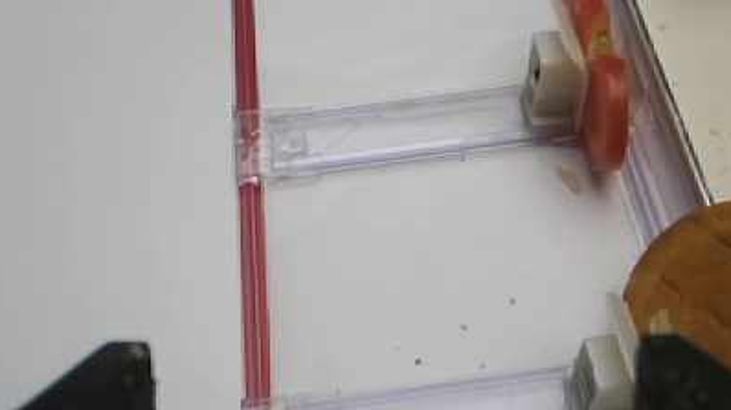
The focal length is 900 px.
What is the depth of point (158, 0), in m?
0.46
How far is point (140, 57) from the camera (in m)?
0.44
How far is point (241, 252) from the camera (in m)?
0.38
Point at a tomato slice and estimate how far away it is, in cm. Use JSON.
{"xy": [608, 98], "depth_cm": 34.5}
